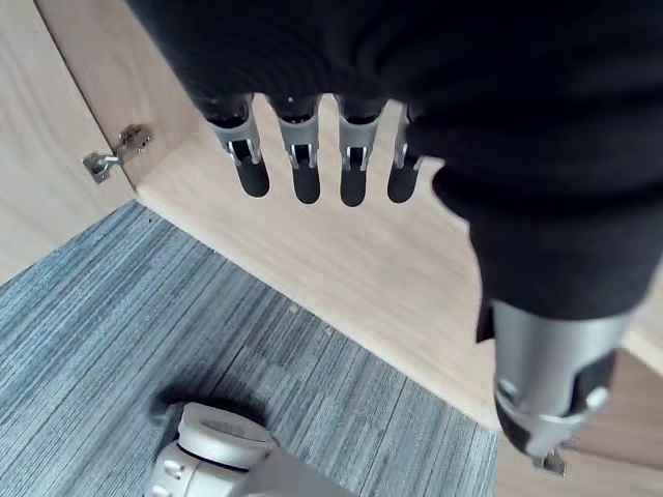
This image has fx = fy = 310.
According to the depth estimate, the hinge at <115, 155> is 44.3 centimeters from the camera.
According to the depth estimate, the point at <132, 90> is 39.7 centimeters from the camera.
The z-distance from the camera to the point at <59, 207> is 43.1 centimeters.
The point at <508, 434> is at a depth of 7.9 centimeters.
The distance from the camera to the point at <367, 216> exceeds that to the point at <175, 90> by 18.2 centimeters.
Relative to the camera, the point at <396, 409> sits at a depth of 61.9 centimeters.
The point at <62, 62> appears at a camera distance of 30.0 centimeters.
